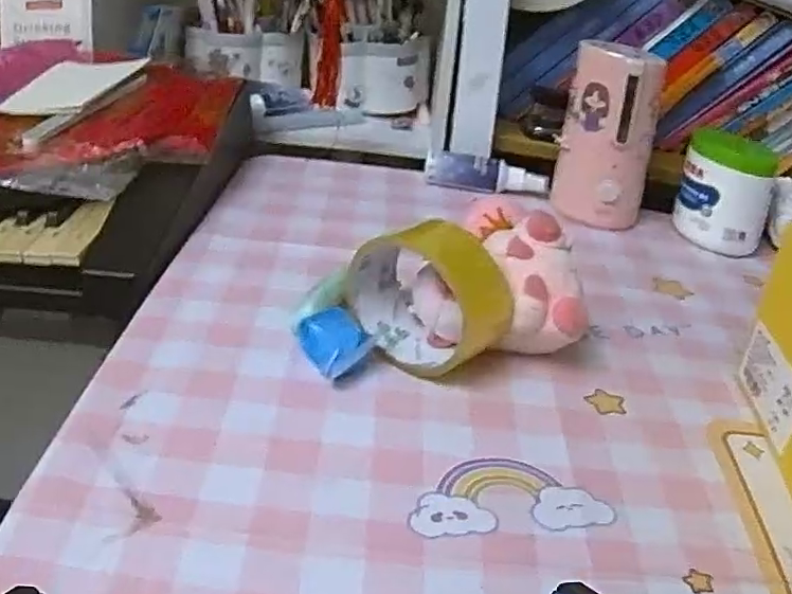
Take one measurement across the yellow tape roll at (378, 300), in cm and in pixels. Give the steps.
Physical span ≈ 8.1 cm
Edges: (390, 234), (470, 358)
Span in pixels = √((470 − 390)² + (358 − 234)²) = 148 px
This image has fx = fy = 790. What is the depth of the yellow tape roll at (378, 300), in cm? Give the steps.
Depth = focal length × physical span / span in pixels = 790 × 8.1 / 148 = 43.2 cm
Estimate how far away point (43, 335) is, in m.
1.026
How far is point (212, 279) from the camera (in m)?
0.548
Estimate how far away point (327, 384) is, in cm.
45.0
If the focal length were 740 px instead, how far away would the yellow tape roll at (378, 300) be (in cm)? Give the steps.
Depth = focal length × physical span / span in pixels = 740 × 8.1 / 148 = 40.5 cm
